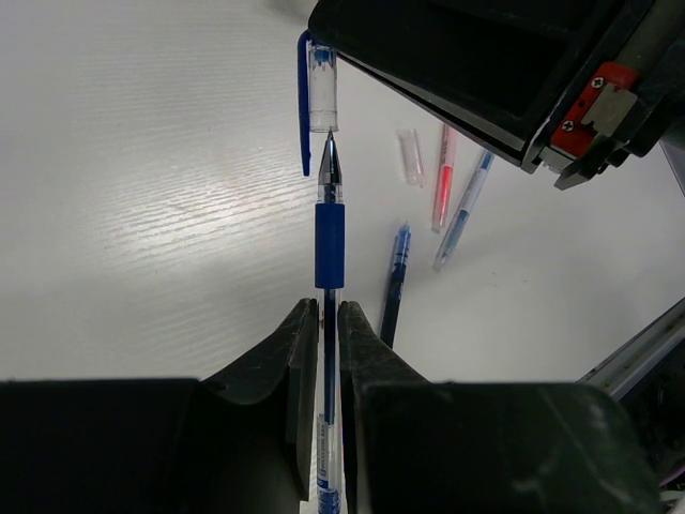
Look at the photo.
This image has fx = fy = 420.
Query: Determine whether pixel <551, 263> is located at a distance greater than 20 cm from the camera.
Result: Yep
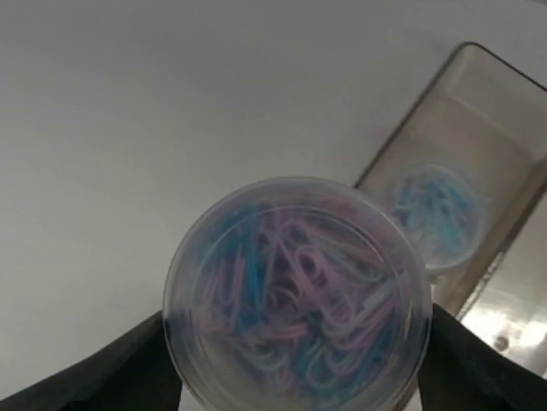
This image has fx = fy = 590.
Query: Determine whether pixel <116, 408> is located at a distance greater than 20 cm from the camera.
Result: Nope
